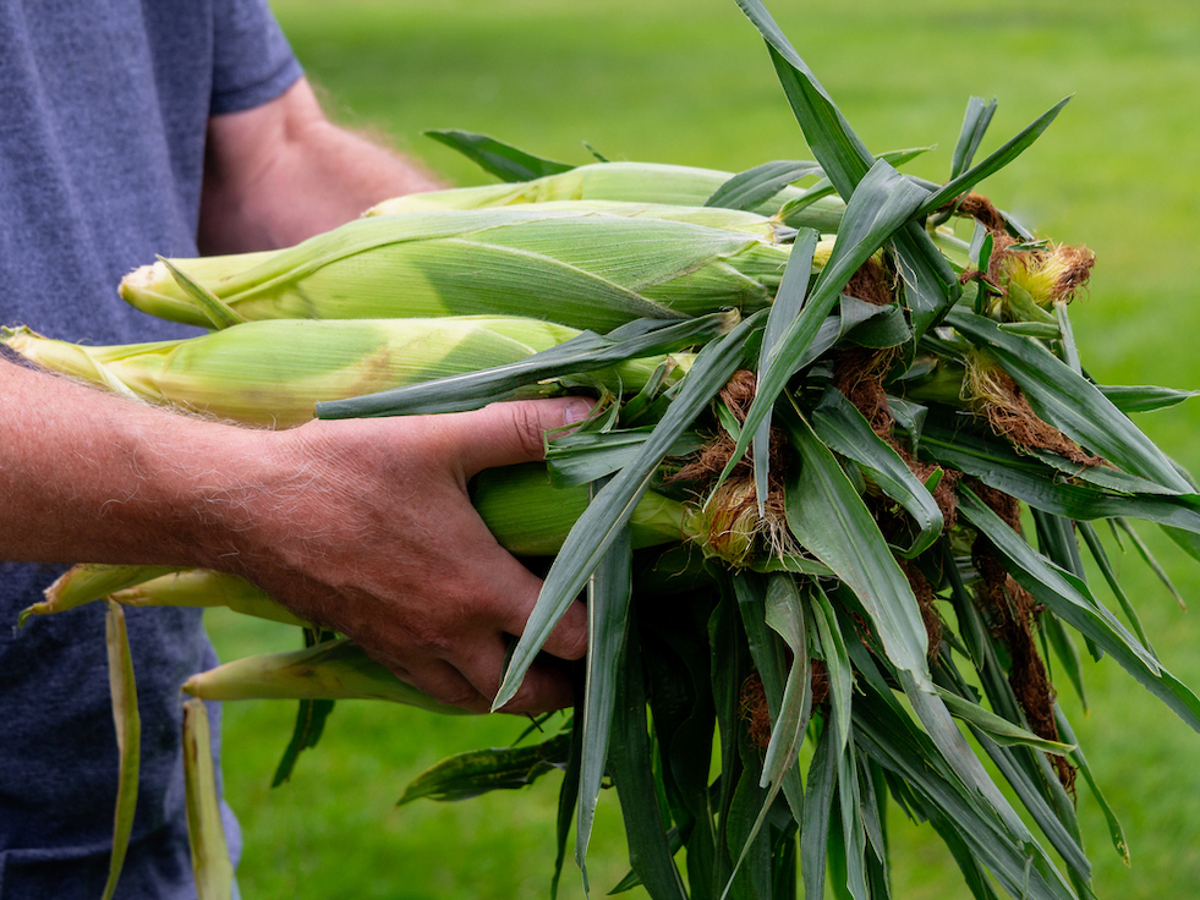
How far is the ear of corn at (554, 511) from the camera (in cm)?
166.5
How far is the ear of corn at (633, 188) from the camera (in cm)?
174.9
